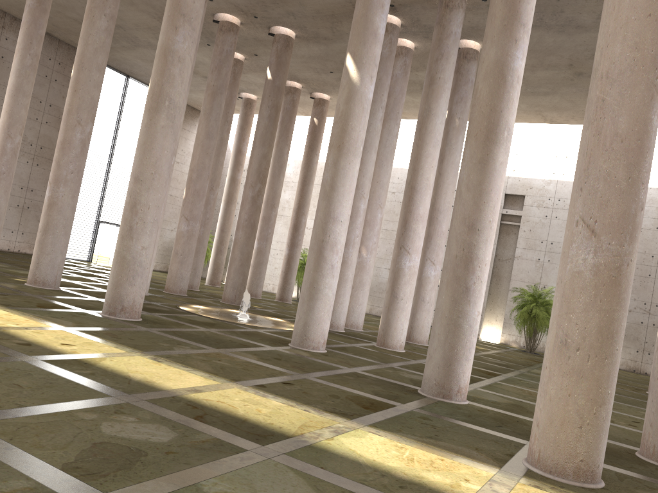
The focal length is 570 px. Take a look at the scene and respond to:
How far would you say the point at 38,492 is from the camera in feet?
12.1

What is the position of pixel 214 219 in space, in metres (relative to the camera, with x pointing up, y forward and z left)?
(1.74, 37.19, 7.44)

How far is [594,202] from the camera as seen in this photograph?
643 centimetres

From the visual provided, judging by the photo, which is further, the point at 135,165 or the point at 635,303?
the point at 635,303

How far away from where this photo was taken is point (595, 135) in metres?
6.56

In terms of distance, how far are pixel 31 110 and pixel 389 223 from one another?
1858 cm

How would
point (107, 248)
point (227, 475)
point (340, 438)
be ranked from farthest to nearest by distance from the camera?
1. point (107, 248)
2. point (340, 438)
3. point (227, 475)

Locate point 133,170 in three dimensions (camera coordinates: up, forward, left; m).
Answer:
(1.64, 12.24, 4.19)

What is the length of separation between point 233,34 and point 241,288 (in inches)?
372

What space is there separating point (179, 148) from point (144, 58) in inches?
315

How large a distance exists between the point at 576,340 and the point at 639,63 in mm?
3197

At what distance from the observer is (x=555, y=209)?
27.2 meters

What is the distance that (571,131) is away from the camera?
27561 millimetres

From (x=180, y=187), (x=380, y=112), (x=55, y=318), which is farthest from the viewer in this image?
(x=180, y=187)

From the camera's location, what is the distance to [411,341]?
19.1 m

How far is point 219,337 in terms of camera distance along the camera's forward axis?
12.0 meters

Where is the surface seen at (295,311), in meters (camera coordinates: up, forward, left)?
(-2.67, 23.36, 1.36)

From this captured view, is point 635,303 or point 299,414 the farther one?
point 635,303

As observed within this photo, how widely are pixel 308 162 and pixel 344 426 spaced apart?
22352 millimetres

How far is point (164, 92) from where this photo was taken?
40.1 ft

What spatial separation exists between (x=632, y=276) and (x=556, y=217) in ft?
72.5

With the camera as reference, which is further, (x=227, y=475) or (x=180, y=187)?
(x=180, y=187)

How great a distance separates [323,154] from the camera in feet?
111
